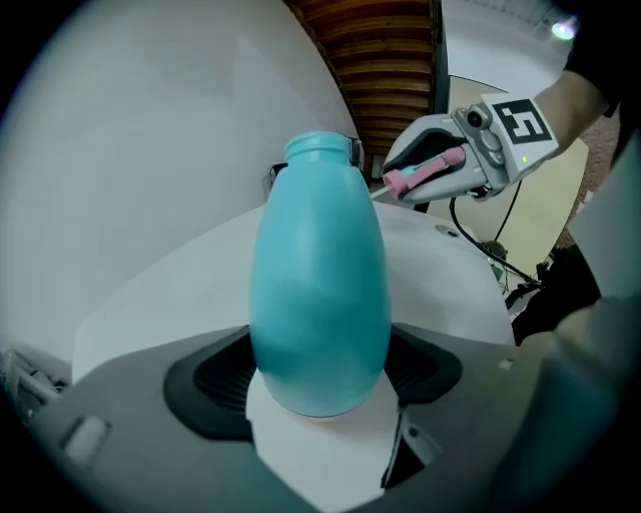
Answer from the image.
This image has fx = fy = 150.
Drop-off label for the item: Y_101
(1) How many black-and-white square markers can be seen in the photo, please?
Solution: There is one black-and-white square marker.
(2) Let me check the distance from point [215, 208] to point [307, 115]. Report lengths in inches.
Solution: Approximately 50.2 inches
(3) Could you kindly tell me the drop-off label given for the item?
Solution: Y_101
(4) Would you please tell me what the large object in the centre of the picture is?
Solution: It is a turquoise bottle with a short neck.
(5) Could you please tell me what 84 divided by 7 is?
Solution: It is 12.
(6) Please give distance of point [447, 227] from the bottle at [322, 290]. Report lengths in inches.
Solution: Approximately 16.8 inches
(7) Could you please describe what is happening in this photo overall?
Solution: A wide-angle camera on a gripper looks out over a pale table beside a plain light wall, with an object held up close in front. To the right, a person's arm operates another handheld device with a black-and-white square marker on it. Brown wooden slats are visible in the background at the top.
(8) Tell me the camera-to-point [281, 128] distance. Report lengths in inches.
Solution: Approximately 41.3 inches
